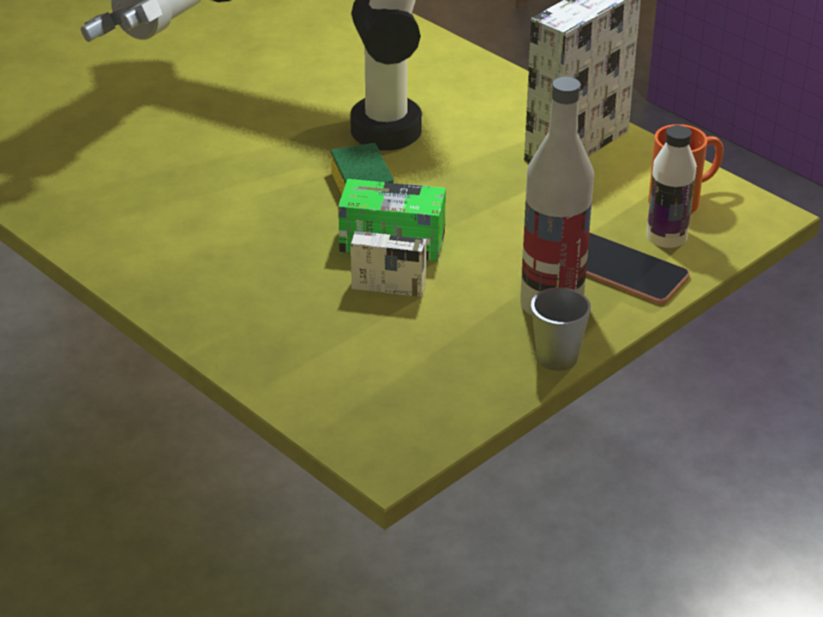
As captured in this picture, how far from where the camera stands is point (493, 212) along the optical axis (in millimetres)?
2235

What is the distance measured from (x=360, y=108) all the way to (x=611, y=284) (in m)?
0.472

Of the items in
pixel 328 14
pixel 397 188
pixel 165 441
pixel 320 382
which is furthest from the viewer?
pixel 165 441

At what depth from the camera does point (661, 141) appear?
7.300ft

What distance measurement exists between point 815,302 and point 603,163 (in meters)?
1.065

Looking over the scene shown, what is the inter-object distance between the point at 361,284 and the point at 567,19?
0.434 meters

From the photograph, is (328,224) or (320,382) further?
(328,224)

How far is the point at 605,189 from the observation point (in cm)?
227.7

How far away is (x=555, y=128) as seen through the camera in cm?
192.6

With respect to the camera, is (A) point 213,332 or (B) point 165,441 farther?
(B) point 165,441

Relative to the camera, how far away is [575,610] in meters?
2.647

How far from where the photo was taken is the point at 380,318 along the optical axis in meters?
2.063

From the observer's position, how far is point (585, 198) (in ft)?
6.452

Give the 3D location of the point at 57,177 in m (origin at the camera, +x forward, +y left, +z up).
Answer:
(2.295, 0.466, 0.172)

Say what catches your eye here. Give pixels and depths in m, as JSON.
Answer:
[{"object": "box", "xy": [393, 212], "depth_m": 2.117}, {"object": "bottle", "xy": [672, 190], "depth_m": 2.124}]

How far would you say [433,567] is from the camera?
2715 mm

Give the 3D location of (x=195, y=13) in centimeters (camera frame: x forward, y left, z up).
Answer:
(264.9, 32.9, 44.9)

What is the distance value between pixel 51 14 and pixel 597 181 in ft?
2.985
